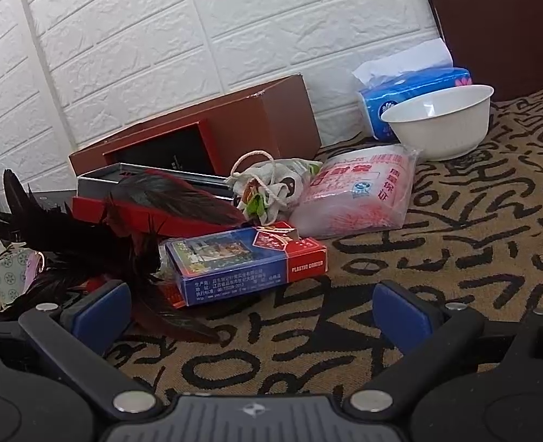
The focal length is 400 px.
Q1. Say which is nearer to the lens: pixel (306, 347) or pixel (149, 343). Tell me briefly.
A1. Pixel (306, 347), it seems.

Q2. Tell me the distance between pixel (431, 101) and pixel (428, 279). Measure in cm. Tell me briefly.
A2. Around 25.8 centimeters.

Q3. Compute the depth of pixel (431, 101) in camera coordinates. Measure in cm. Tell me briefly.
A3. The depth is 39.3 centimeters.

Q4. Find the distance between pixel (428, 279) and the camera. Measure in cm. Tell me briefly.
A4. Maybe 20.7 centimeters.

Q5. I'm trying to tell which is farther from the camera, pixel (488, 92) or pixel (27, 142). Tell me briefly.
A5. Farther: pixel (27, 142)

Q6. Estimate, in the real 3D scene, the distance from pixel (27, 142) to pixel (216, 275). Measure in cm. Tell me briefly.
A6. Approximately 71.2 centimeters.

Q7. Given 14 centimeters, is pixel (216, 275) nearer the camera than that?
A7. no

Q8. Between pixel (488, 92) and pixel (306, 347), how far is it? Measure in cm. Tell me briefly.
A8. I'd say 29.0 centimeters.

